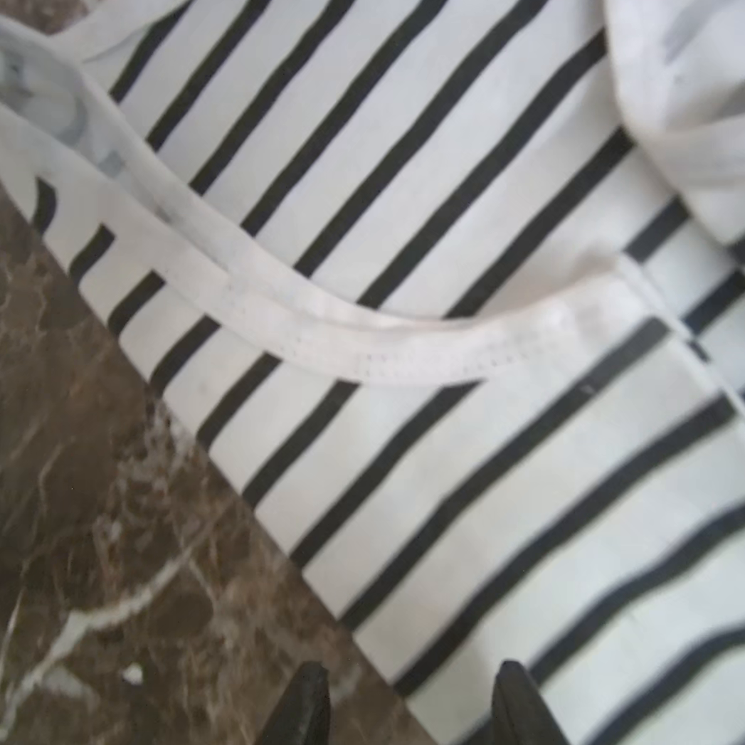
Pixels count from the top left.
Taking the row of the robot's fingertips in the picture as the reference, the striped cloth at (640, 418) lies above it.
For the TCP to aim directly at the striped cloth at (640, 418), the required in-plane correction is 2 in right and 2 in up.
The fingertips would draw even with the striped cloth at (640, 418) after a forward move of 1 in.
